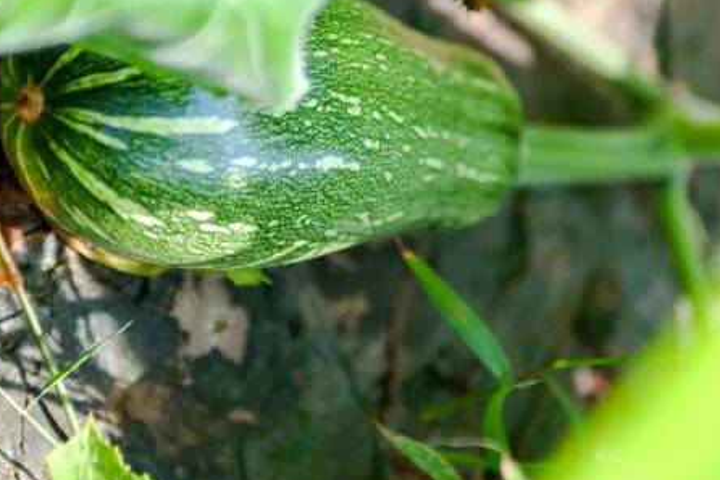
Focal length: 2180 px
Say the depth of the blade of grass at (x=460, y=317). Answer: About 70.7 centimetres.
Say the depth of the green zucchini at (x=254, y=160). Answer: About 65.0 centimetres.
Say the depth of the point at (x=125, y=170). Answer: About 64.1 centimetres.
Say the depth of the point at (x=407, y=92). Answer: About 68.7 centimetres.
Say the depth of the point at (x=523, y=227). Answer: About 84.8 centimetres.
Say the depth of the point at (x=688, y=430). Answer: About 39.6 centimetres.
